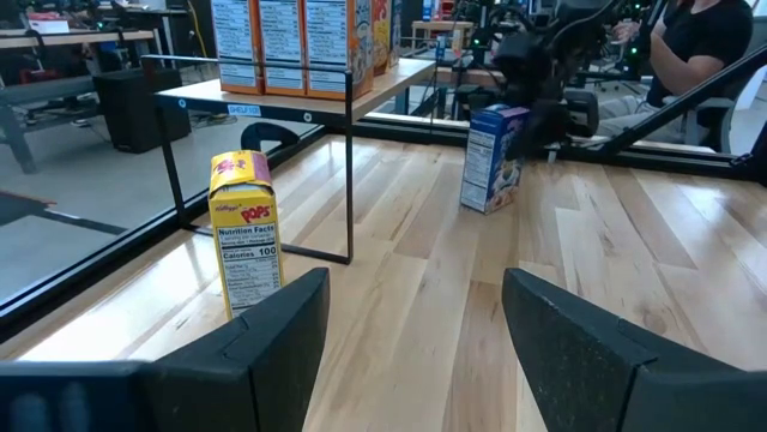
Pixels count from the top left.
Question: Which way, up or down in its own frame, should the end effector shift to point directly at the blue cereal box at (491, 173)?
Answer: down

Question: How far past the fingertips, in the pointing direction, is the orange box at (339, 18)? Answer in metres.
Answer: around 0.259 metres

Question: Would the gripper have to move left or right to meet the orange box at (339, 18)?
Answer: left

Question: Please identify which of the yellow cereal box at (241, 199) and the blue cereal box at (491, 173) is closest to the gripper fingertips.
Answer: the yellow cereal box

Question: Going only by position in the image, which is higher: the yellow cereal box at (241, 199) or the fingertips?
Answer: the yellow cereal box at (241, 199)

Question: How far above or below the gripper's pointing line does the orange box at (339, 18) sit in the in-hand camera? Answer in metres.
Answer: up by 0.102 metres

